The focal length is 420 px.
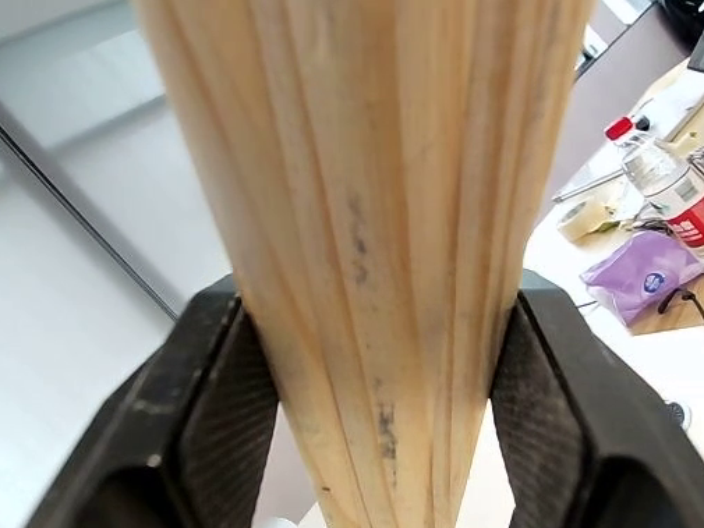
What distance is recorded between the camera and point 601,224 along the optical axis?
0.89 m

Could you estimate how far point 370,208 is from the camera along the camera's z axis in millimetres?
56

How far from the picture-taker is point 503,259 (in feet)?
0.21

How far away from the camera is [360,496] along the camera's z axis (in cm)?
9.0

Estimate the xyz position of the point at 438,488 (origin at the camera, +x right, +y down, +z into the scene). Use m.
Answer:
(0.018, 0.047, 0.090)

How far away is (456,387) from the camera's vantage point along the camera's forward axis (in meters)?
0.07

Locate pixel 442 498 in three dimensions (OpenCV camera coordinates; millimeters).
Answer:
(20, 51, 93)

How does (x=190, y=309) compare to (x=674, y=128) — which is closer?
(x=190, y=309)

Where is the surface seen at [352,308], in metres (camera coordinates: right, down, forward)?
(0.000, 0.007, 0.063)

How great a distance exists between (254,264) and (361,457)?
0.146ft

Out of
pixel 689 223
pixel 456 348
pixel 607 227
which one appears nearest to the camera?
pixel 456 348

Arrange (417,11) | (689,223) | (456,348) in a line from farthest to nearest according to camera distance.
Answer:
(689,223), (456,348), (417,11)

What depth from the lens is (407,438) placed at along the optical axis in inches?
3.06

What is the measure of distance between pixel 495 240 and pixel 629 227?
0.88 meters

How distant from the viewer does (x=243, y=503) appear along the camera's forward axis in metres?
0.07

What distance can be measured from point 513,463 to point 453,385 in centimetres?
1.7

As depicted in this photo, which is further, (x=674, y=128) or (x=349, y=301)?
(x=674, y=128)

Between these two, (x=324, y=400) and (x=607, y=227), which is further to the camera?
(x=607, y=227)

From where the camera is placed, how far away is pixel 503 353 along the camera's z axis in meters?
0.07

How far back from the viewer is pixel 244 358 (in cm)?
7.0

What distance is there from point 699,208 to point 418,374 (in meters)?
0.59

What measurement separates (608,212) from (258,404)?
1034 mm
